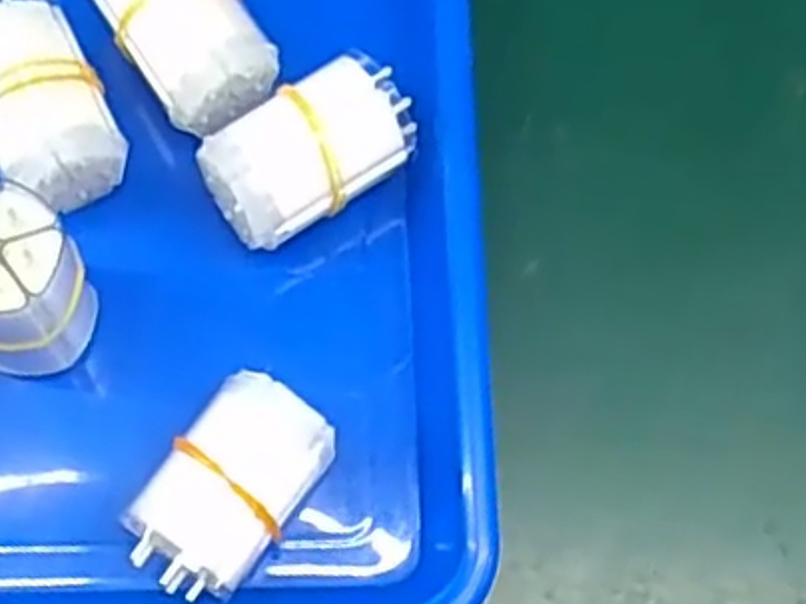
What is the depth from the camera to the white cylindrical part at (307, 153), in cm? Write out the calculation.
Opposite edges: (220, 213), (397, 88)
Physical size across the line of sight ≈ 6.8 cm
Size in the image = sqrt((397 - 220)^2 + (213 - 88)^2) = 217 px
Focal length ≈ 1180 px
Depth = focal length * physical size / size in the image = 1180 * 6.8 / 217 = 37.0 cm
